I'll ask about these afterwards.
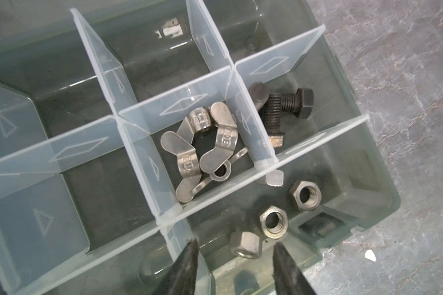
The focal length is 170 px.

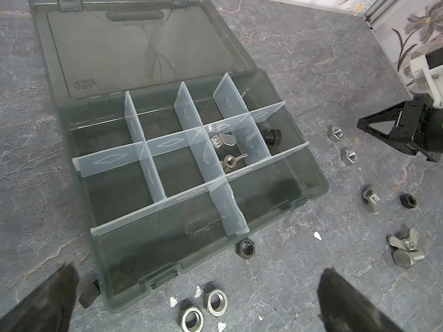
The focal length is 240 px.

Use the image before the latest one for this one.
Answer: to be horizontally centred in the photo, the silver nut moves left.
